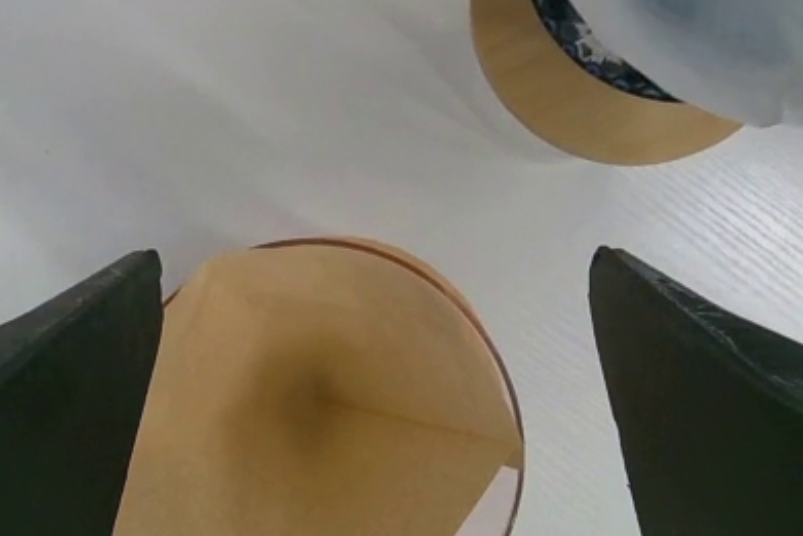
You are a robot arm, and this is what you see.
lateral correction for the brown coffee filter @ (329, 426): left
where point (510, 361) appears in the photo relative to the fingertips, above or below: below
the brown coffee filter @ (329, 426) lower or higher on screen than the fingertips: lower
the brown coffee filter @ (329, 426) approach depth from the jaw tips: 1.1in
